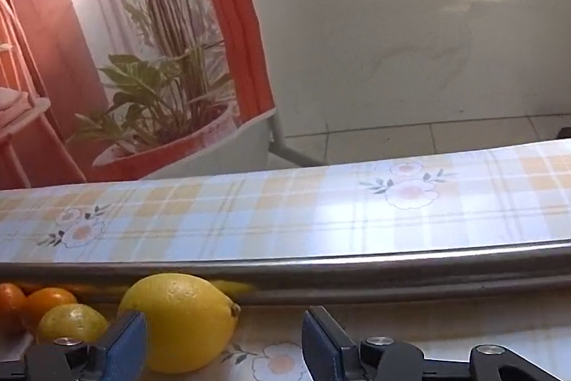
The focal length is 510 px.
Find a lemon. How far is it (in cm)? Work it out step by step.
Pixel: (189, 314)
Edges: (161, 274), (206, 363)
Apparent size = sqrt((206 - 161)^2 + (363 - 274)^2) = 100 px
Actual size: about 5.3 cm
Distance from the camera = focal length * actual size / apparent size = 510 * 5.3 / 100 = 27.0 cm
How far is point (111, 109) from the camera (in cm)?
101.8
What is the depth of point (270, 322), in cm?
28.6
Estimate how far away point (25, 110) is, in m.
0.917
